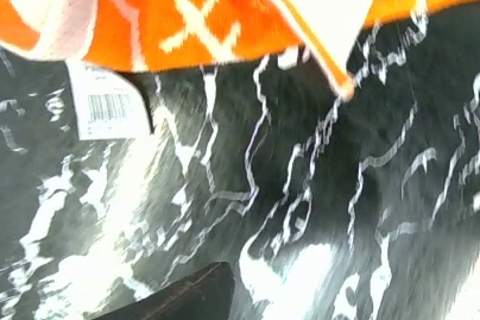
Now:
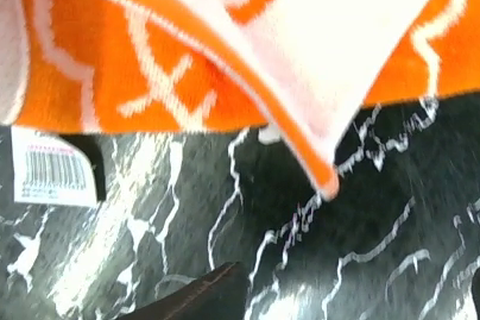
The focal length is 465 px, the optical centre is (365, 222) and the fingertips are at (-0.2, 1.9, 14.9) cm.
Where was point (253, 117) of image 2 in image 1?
[273, 43]
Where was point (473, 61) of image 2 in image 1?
out of view
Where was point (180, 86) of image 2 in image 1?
[210, 19]
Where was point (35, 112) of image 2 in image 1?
[100, 46]
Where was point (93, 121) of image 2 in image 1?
[140, 60]
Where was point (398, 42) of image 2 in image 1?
out of view
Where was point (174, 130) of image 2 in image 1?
[207, 62]
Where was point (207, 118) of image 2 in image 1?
[234, 47]
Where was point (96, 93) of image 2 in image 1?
[141, 33]
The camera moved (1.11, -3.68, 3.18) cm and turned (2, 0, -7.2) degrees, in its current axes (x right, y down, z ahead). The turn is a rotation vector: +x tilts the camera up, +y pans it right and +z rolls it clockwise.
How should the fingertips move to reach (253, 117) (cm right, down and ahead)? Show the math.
In image 1: (273, 43)
Lens distortion: small
Corrected for the turn = (273, 43) rotated by (-2, 0, 7.2) degrees = (296, 51)
Disparity in y = 51 - 117 = -66 px
Pixels from centre = 51 - 222 = -171 px
Depth = (focal length × move down - pixels from centre × move ahead) / disparity = (465 × (-3.68) - (-171) × 3.18) / (-66) = (-1711.2 - (-543.78)) / (-66) = -1167.42 / (-66) = 17.7 cm
Right of the camera = (x - centre x) × depth / focal length = (253 - 365) × 17.7 / 465 = -4.3 cm
Down from the camera = (y - centre y) × depth / focal length = (117 - 222) × 17.7 / 465 = -4.0 cm
Offset = (right, down, depth) - fingertips = (-4.3, -4.0, 17.7) - (-0.2, 1.9, 14.9) = (-4.1, -5.9, 2.8) cm
Would the fingertips close on that exact spot? no
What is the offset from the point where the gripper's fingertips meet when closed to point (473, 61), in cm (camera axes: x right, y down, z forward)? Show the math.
In image 1: out of view, so can't triangulate
Depth ≈ 18.3 cm
Right of the camera = (x - centre x) × depth / focal length = (473 - 365) × 18.3 / 465 = 4.3 cm
Down from the camera = (y - centre y) × depth / focal length = (61 - 222) × 18.3 / 465 = -6.3 cm
Offset = (right, down, depth) - fingertips = (4.3, -6.3, 18.3) - (-0.2, 1.9, 14.9) = (4.5, -8.2, 3.4) cm
Would the fingertips close on that exact spot? no
